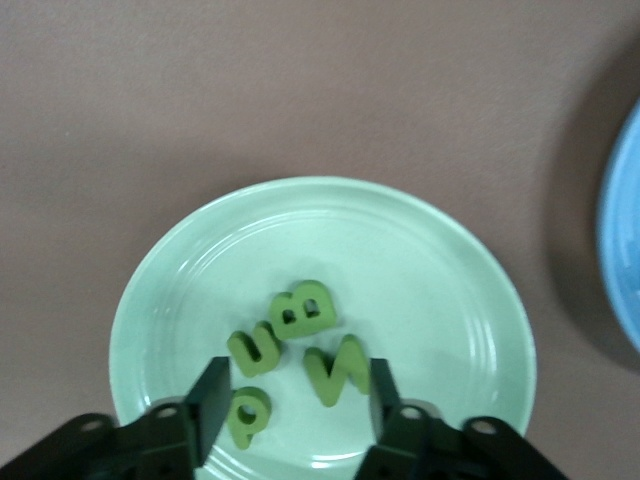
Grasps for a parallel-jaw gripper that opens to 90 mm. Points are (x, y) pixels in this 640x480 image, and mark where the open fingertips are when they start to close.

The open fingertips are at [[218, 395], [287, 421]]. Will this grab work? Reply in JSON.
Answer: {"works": true}

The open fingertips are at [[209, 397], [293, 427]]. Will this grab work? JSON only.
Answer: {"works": true}

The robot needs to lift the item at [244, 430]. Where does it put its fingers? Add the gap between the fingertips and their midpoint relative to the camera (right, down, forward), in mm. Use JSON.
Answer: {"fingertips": [[194, 404], [309, 425]], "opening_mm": 63, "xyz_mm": [-38, 92, 207]}

